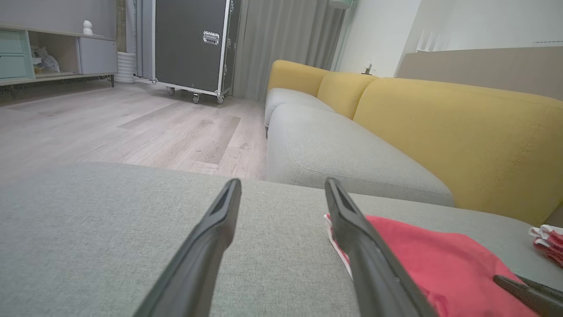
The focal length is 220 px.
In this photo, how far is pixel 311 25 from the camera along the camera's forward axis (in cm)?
316.6

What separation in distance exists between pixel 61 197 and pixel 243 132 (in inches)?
63.98

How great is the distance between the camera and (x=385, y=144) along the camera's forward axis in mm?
962

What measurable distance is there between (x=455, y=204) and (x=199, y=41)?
8.122 feet

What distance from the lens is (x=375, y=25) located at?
215.0cm

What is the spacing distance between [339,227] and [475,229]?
45.1cm

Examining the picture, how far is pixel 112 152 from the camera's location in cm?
107.5

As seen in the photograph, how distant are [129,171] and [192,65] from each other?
2.306 m

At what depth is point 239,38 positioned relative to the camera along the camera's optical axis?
3.151 meters

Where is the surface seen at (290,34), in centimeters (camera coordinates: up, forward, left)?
(200.1, 319.2, -13.3)

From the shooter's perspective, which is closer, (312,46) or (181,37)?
(181,37)

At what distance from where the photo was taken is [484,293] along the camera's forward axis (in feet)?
0.687

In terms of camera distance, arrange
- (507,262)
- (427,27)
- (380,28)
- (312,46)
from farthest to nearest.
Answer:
(312,46)
(380,28)
(427,27)
(507,262)

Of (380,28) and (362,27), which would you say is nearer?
(380,28)

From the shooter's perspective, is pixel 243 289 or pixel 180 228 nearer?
pixel 243 289

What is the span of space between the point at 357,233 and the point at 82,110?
82.73 inches

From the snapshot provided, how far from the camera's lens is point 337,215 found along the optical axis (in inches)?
3.31

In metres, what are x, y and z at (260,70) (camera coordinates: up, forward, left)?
(1.531, 3.371, 0.331)

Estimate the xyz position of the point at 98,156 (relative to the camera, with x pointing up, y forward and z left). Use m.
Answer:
(0.058, 1.019, 0.890)

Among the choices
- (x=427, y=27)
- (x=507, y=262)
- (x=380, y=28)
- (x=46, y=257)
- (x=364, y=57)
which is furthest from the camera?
(x=364, y=57)

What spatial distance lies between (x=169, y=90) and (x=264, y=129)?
4.749 feet

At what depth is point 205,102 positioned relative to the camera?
2.576 metres

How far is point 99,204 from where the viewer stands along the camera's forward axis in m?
0.251
